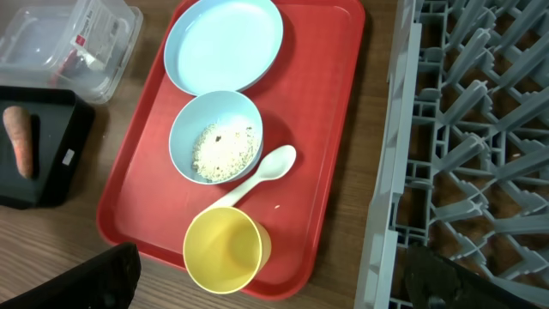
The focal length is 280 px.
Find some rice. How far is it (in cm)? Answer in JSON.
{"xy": [227, 142], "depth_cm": 35.8}
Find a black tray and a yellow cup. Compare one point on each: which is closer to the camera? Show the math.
Black tray: at (62, 114), depth ≈ 46.5 cm
Yellow cup: at (227, 240), depth ≈ 32.2 cm
Compare the depths: 32.2 < 46.5
Closer to the camera: yellow cup
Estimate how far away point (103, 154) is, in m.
0.42
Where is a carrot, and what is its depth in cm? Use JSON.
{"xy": [15, 114], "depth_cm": 45.2}
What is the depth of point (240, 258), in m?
0.32
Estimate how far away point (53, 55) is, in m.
0.36
